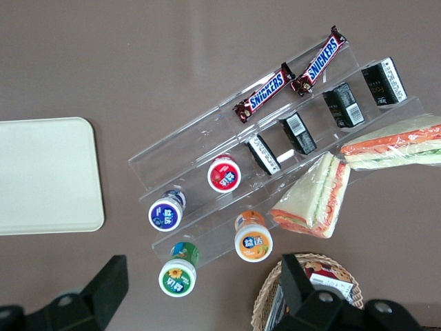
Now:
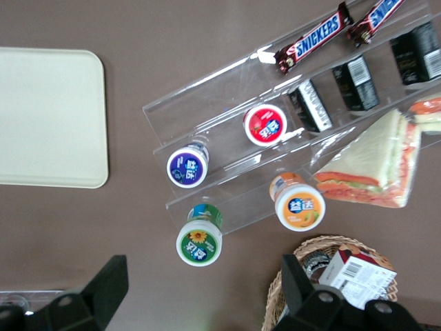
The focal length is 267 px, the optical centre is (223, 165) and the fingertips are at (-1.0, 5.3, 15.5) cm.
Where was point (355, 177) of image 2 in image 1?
[293, 216]
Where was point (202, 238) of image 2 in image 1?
[178, 274]
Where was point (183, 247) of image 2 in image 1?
[164, 283]
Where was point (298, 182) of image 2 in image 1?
[252, 221]
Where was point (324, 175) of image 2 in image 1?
[276, 211]
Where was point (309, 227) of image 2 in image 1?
[261, 258]
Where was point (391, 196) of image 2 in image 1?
[317, 231]
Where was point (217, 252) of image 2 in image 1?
[192, 284]
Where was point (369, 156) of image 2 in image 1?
[302, 199]
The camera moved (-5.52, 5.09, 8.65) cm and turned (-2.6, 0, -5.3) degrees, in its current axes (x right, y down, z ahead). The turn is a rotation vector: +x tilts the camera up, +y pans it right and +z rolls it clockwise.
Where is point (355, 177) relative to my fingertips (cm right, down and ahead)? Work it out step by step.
Match in image 1: (293, 216)
Lens distortion: small
Corrected for the turn = (293, 216) rotated by (2.6, 0, 5.3) degrees = (288, 210)
Shift in x = 288 − 355 = -67 px
Pixels from centre = 288 − 223 = 65 px
Depth = (focal length × move right − pixels from centre × move ahead) ÷ shift = (267 × (-5.52) − 65 × 8.65) ÷ (-67) = (-1473.84 − 562.25) ÷ (-67) = -2036.09 ÷ (-67) = 30.4 cm
Right of the camera ≈ 15.3 cm
Down from the camera ≈ 1.3 cm
Offset = (right, down, depth) − fingertips = (15.3, 1.3, 30.4) − (-1.0, 5.3, 15.5) = (16.3, -4.0, 14.9) cm
If I closed now, would that point be between the fingertips? no
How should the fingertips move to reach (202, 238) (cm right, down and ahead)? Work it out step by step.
Match in image 1: (178, 274)
Lens distortion: small
Corrected for the turn = (178, 274) rotated by (2.6, 0, 5.3) degrees = (170, 256)
Shift in x = 170 − 202 = -32 px
Pixels from centre = 170 − 223 = -53 px
Depth = (focal length × move right − pixels from centre × move ahead) ÷ shift = (267 × (-5.52) − (-53) × 8.65) ÷ (-32) = (-1473.84 − (-458.45)) ÷ (-32) = -1015.39 ÷ (-32) = 31.7 cm
Right of the camera = (x − centre x) × depth ÷ focal length = (202 − 223) × 31.7 ÷ 267 = -2.5 cm
Down from the camera = (y − centre y) × depth ÷ focal length = (238 − 165) × 31.7 ÷ 267 = 8.7 cm
Offset = (right, down, depth) − fingertips = (-2.5, 8.7, 31.7) − (-1.0, 5.3, 15.5) = (-1.5, 3.4, 16.2) cm
If I closed now, would that point be between the fingertips? no
